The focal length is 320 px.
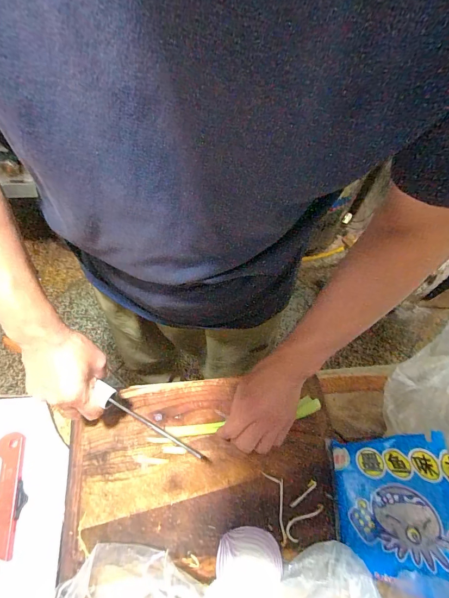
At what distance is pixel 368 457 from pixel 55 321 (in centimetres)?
42.4

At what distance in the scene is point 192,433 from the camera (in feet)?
1.556

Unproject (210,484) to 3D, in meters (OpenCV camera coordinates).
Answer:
(-0.022, 0.268, 0.443)

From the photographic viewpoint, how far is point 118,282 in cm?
40.9

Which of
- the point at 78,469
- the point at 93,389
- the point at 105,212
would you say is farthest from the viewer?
the point at 78,469

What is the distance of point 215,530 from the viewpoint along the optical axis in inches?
16.26

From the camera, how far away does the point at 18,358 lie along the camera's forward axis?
1.321 m

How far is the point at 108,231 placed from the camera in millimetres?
295

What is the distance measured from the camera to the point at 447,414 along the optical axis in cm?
38.7

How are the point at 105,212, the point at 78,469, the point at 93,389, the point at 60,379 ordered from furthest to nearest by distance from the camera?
1. the point at 78,469
2. the point at 93,389
3. the point at 60,379
4. the point at 105,212

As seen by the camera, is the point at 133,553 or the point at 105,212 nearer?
the point at 105,212

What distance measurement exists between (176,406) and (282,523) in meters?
0.220

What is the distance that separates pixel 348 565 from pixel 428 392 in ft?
0.746

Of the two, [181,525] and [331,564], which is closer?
[331,564]

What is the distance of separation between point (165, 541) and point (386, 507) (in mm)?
286

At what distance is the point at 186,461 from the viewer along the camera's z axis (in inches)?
17.87

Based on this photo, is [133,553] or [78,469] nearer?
[133,553]

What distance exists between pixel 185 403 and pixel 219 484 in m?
0.126

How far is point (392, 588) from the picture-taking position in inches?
13.69

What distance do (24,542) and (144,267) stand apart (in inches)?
16.59

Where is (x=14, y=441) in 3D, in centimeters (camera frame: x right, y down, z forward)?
(-31.5, 21.3, 45.3)

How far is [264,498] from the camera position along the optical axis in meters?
0.440

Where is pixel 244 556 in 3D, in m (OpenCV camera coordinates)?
(0.024, 0.312, 0.368)
